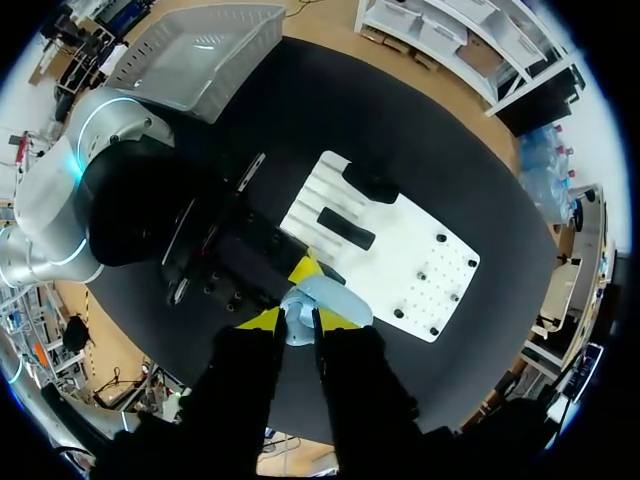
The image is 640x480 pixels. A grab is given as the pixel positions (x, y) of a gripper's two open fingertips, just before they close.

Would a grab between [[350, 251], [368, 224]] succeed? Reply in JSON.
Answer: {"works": true}

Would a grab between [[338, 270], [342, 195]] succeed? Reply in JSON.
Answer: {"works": false, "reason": "blocked"}

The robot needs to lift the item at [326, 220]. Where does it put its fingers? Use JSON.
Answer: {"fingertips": [[334, 243], [351, 213]]}

